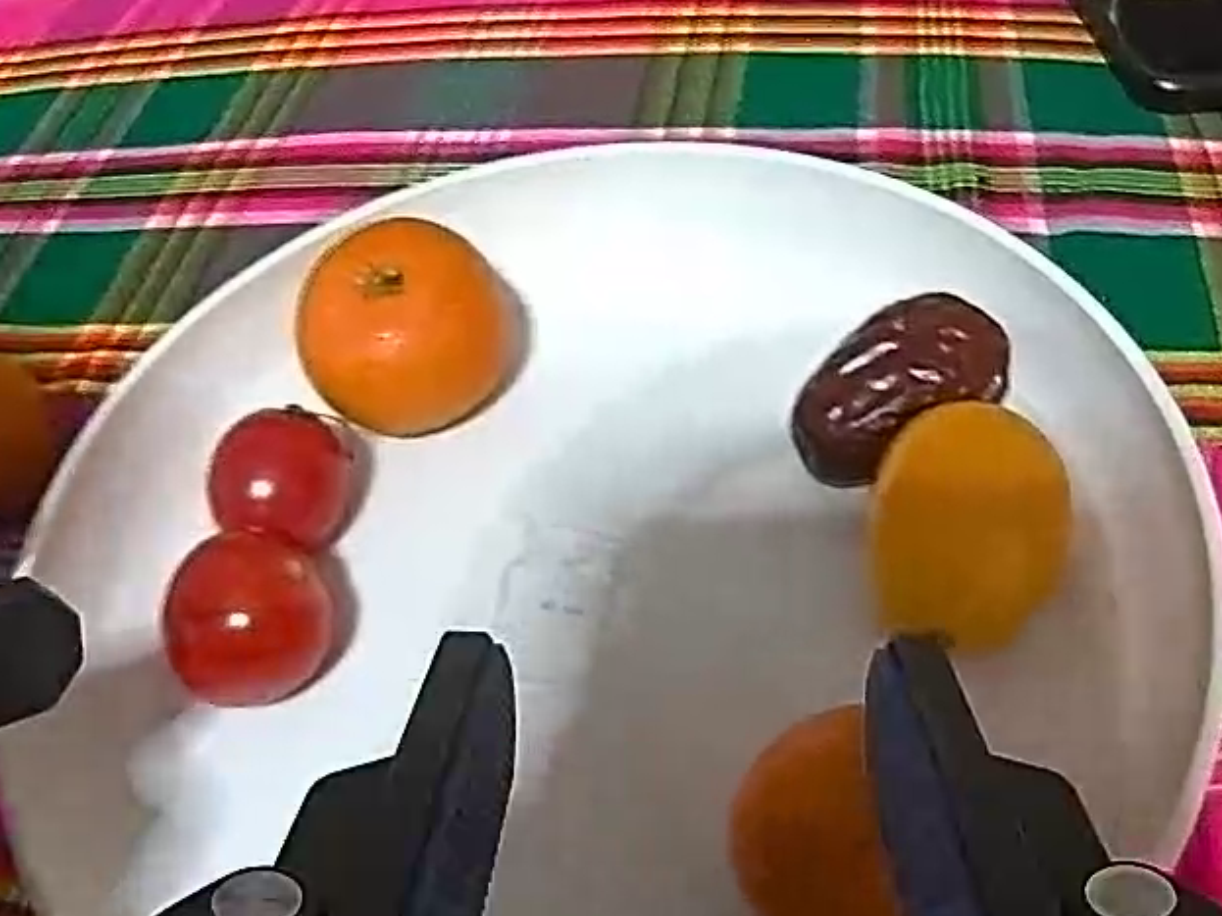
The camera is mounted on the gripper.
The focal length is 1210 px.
Q1. As a diptych made by cutting this image in two, which panel shows the kumquats located at <971, 520>, right or left?
1) right 2) left
A1. 1) right

Q2. If the two vertical halves of the frame changed places, would the kumquats located at <971, 520> be found to the right of the centre line?
1) yes 2) no
A2. 2) no

Q3. If the white plate located at <1160, 501> swapped spots with whatever lies at the centre of the frame, would the white plate located at <1160, 501> head left or right?
1) right 2) left
A3. 2) left

